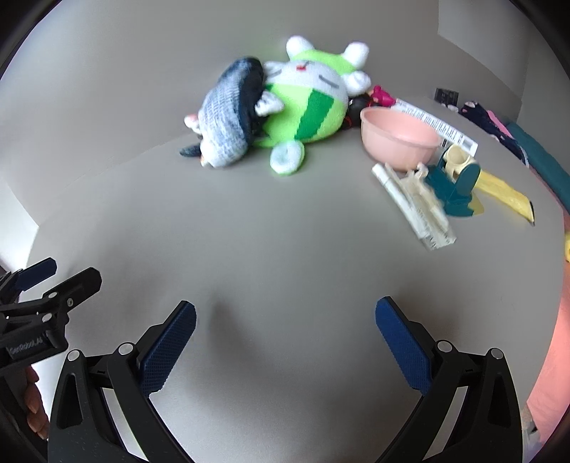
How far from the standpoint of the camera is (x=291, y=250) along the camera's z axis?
0.477ft

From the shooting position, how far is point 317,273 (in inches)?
5.29

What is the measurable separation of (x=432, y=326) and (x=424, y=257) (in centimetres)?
5.1

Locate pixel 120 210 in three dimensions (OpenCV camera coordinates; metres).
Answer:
(-0.176, -0.031, 0.184)

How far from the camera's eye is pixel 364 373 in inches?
3.77

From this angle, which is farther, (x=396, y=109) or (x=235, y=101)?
(x=396, y=109)

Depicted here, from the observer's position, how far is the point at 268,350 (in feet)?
0.353

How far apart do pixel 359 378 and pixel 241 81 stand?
0.225 m

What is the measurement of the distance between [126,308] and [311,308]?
129 millimetres

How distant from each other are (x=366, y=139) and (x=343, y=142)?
0.068 m

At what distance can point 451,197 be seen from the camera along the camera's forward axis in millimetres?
156

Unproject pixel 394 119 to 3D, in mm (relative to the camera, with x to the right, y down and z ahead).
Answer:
(114, -126, 182)

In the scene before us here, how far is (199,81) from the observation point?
227mm

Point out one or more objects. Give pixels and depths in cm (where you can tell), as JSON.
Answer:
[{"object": "teal holder", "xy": [457, 185], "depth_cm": 14.7}, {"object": "flattened white carton", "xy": [415, 206], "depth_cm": 13.7}, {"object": "fish plush", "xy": [228, 120], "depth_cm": 15.2}, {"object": "pink bowl", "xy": [398, 137]}, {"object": "printed paper strip", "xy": [436, 124], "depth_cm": 20.9}, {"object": "yellow wrapper", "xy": [505, 190]}]

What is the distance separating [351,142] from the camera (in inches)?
9.05

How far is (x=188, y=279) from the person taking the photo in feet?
0.443

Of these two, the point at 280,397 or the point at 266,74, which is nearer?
the point at 280,397

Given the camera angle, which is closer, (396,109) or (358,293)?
(358,293)
